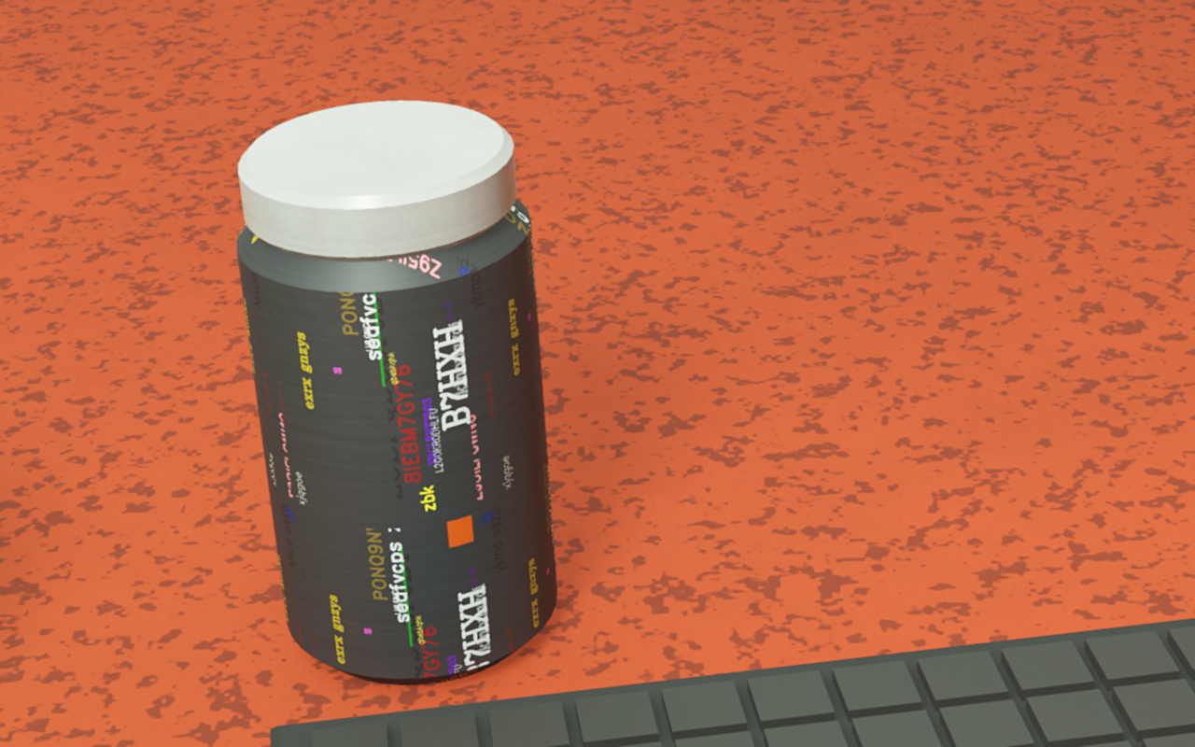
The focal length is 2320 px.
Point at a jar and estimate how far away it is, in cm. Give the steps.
Location: (399, 387)
Edges: (367, 102), (439, 681)
Apparent size = sqrt((439 - 367)^2 + (681 - 102)^2) = 583 px
True size ≈ 13.4 cm
Distance = focal length * true size / apparent size = 2320 * 13.4 / 583 = 53.3 cm
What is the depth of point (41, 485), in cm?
63.8
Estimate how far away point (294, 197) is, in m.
0.489
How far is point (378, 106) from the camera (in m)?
0.533
